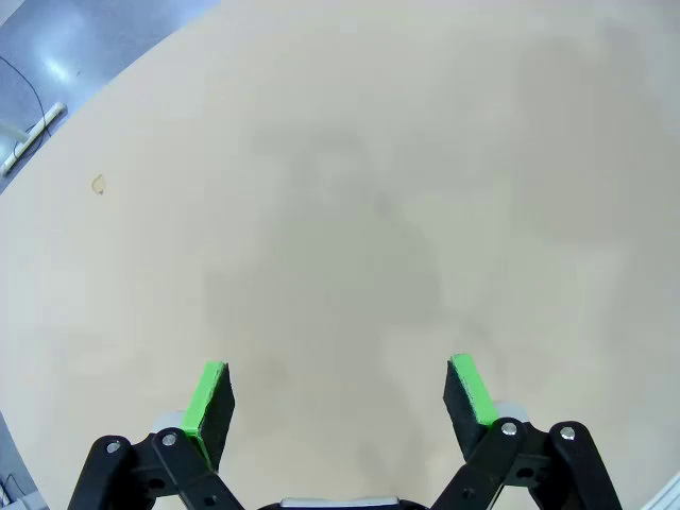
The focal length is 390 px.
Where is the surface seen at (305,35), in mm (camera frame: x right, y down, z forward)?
(-28, -189, 283)

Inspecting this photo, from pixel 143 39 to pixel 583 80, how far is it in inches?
69.81

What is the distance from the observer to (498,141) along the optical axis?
10.06 inches

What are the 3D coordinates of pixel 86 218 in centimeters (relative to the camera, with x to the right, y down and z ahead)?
(-22.0, -3.8, 28.6)

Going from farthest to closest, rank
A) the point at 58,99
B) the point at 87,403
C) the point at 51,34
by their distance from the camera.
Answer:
the point at 51,34
the point at 58,99
the point at 87,403

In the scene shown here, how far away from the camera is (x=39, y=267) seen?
288 mm

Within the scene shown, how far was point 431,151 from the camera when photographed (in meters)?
0.260

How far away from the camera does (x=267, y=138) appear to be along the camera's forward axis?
0.899 ft

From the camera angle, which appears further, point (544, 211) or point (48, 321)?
point (48, 321)

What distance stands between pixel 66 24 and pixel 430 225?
2.437m

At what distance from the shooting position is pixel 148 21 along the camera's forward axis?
139.0cm

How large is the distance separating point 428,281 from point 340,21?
0.737 feet

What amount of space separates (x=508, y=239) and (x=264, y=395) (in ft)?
0.655

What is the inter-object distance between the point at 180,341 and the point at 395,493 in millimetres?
190

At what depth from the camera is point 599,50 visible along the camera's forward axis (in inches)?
10.04

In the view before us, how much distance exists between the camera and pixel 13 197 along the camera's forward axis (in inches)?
11.94

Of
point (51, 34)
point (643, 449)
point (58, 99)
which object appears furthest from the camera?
point (51, 34)

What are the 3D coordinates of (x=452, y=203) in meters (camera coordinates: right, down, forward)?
(0.077, -0.040, 0.254)

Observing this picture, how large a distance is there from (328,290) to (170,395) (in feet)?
0.476

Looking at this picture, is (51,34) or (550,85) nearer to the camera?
(550,85)

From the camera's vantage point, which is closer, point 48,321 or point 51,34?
point 48,321

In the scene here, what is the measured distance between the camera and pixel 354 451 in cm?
24.1

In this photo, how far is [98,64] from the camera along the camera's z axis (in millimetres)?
1396
